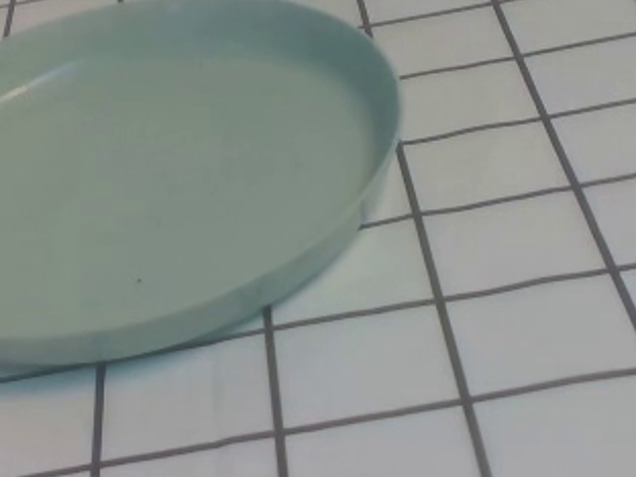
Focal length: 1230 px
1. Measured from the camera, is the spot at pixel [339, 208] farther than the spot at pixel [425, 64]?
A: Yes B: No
B
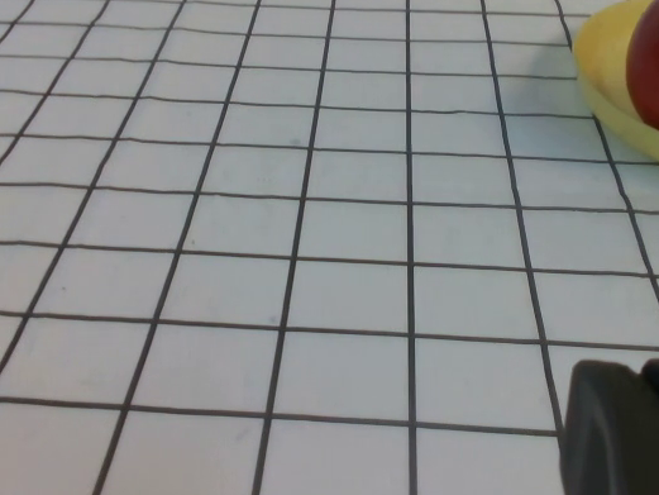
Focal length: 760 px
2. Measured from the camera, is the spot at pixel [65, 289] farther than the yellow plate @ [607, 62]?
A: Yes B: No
B
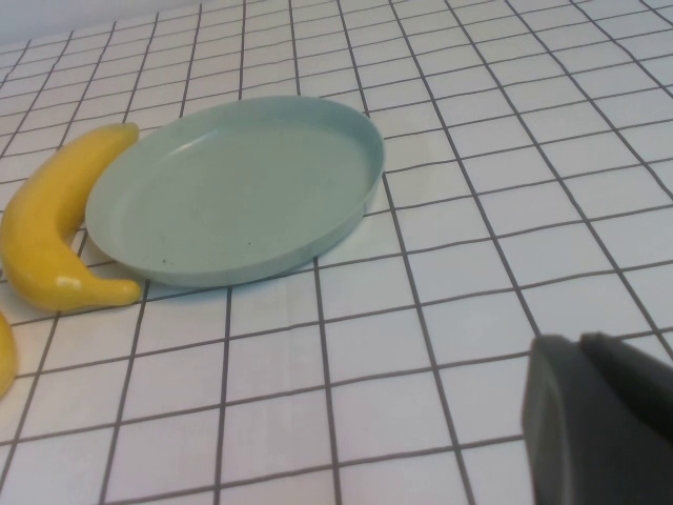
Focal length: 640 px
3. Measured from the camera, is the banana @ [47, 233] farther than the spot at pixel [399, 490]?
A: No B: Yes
B
